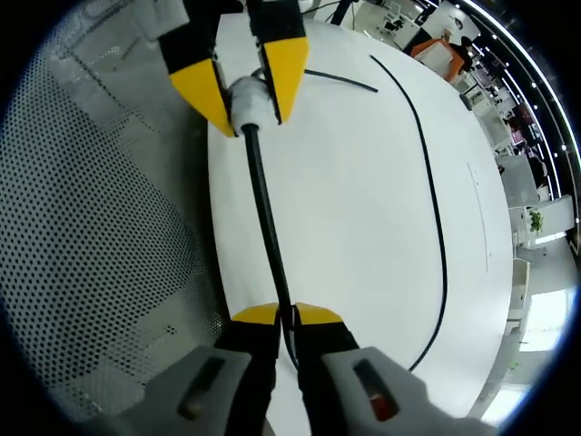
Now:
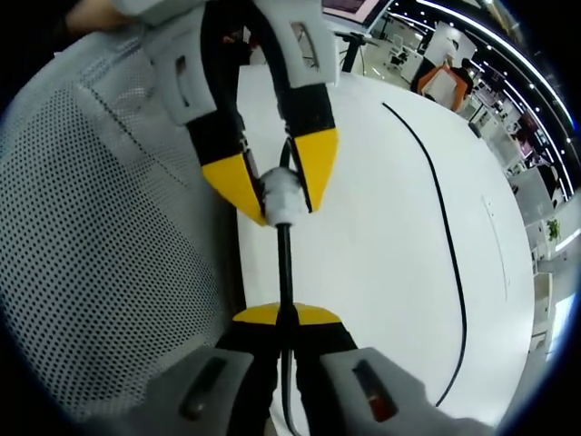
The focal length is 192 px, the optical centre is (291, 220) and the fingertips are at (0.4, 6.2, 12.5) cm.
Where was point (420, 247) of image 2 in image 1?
[404, 201]
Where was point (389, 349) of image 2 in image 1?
[369, 315]
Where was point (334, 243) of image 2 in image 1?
[313, 185]
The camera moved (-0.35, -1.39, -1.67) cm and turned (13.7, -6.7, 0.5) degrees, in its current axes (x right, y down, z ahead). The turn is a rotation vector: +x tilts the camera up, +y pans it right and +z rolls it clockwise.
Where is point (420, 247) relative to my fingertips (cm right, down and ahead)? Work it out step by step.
Match in image 1: (404, 201)
Lens distortion: too large to triangulate
Depth ≈ 21.5 cm
Right of the camera ≈ 17.5 cm
Down from the camera ≈ 3.6 cm
Offset = (right, down, depth) - fingertips = (17.5, 3.6, 21.5) - (0.4, 6.2, 12.5) = (17.1, -2.6, 9.0) cm
Is that point where the fingertips would close? no
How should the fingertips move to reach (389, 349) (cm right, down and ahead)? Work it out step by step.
Match in image 1: (369, 315)
Lens distortion: too large to triangulate
Depth ≈ 15.8 cm
Right of the camera ≈ 11.0 cm
Down from the camera ≈ 14.3 cm
Offset = (right, down, depth) - fingertips = (11.0, 14.3, 15.8) - (0.4, 6.2, 12.5) = (10.6, 8.1, 3.3) cm
Is that point where the fingertips would close? no
